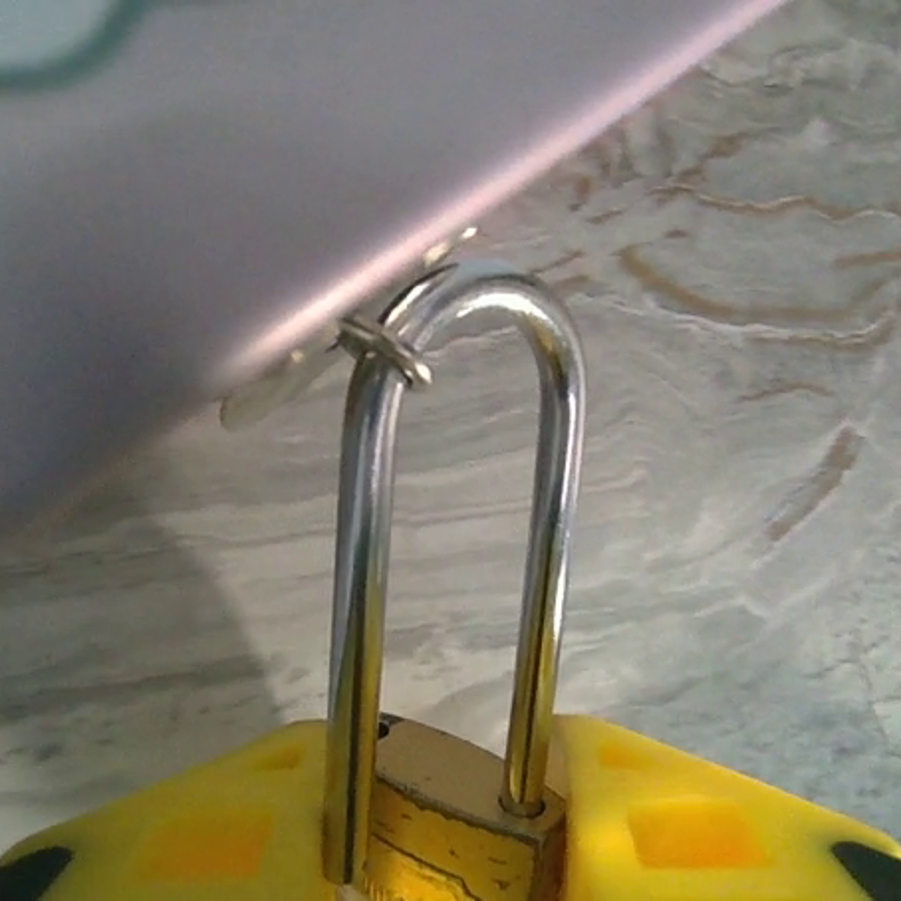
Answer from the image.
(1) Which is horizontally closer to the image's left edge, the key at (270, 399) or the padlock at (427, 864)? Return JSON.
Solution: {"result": "the key"}
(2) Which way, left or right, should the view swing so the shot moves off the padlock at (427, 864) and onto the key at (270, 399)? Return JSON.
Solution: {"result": "left"}
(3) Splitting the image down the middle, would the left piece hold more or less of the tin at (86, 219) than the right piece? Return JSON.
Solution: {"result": "more"}
